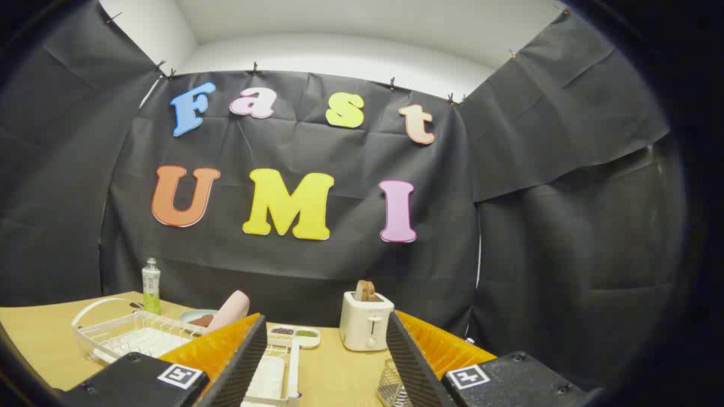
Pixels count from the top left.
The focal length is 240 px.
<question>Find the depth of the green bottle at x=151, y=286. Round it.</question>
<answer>About 46 centimetres.</answer>
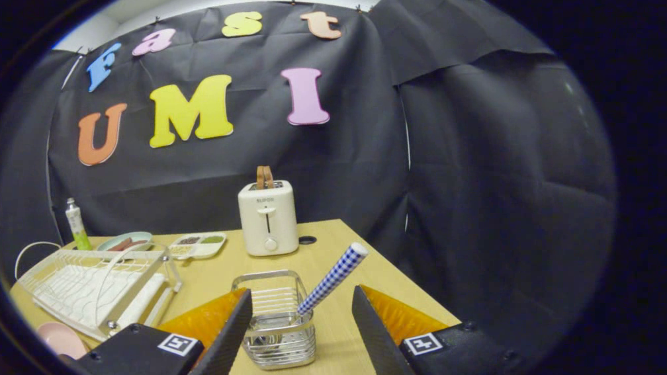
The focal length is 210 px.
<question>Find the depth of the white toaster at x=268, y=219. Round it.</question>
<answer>About 41 centimetres.</answer>
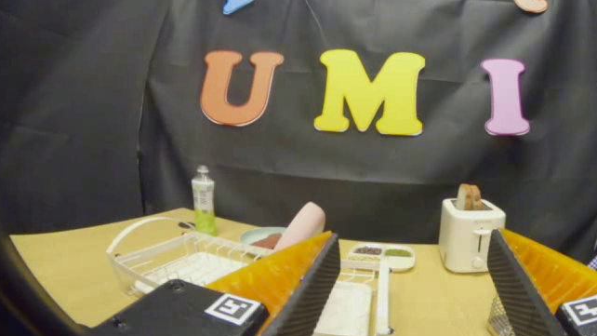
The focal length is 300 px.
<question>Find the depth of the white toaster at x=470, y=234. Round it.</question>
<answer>About 53 centimetres.</answer>
